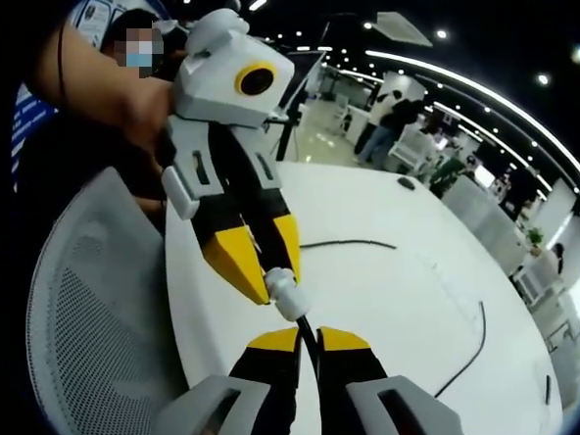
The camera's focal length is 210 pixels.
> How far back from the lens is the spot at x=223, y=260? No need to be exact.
It's roughly 4 inches from the lens.
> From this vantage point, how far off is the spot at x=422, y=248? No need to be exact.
I'd say 20 inches.
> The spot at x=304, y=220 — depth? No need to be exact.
The depth is 18 inches.
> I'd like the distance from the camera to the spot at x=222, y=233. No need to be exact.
Approximately 4 inches.
